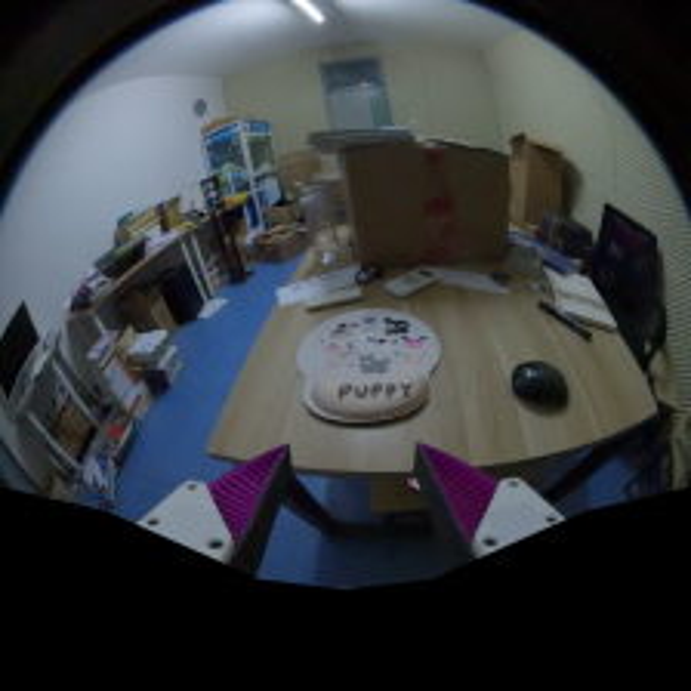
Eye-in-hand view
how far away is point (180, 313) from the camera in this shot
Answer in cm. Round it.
204 centimeters
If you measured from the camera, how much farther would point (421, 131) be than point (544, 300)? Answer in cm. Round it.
214 centimeters
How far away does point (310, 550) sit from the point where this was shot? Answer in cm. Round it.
74 centimeters
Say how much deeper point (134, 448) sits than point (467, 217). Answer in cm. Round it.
52 centimeters
